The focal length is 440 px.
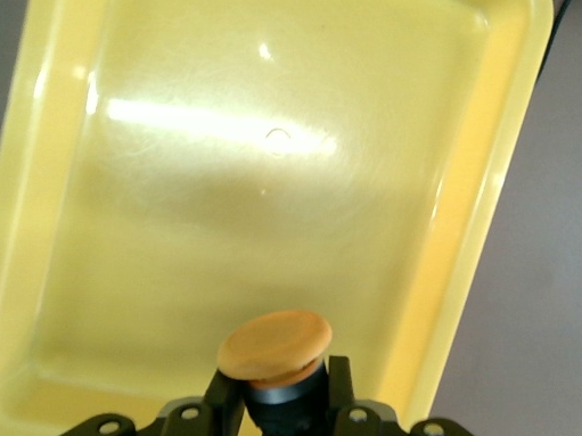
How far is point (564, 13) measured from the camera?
274mm

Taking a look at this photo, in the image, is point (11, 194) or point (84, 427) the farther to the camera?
point (11, 194)

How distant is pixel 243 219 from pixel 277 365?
0.144 metres

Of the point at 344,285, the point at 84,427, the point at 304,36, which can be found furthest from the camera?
the point at 344,285

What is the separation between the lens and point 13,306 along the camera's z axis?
0.244 meters

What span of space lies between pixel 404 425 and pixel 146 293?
0.181m

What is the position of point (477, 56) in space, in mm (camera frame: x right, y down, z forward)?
(117, -102, 270)

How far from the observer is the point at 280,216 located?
0.271 meters

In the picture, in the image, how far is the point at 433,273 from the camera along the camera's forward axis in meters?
0.274

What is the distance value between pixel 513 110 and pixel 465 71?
0.042m

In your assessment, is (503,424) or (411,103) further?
(503,424)

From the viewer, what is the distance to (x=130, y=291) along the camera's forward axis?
26.7 centimetres

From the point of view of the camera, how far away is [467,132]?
27.1cm

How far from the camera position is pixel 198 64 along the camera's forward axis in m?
0.254

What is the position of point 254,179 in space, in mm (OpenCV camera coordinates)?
(-21, -23, 266)

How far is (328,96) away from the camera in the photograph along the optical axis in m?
0.264

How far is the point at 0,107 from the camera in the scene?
24.7cm

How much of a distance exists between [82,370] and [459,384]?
0.811 ft

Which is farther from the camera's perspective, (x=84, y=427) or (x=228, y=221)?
(x=228, y=221)

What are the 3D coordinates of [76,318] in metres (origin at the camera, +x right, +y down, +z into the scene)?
(-0.126, 0.059, 0.265)

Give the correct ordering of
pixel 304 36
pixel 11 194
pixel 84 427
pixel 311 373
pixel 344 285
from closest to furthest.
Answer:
pixel 84 427 < pixel 311 373 < pixel 11 194 < pixel 304 36 < pixel 344 285

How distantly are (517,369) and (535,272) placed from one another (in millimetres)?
72

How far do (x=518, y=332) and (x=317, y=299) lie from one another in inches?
5.90
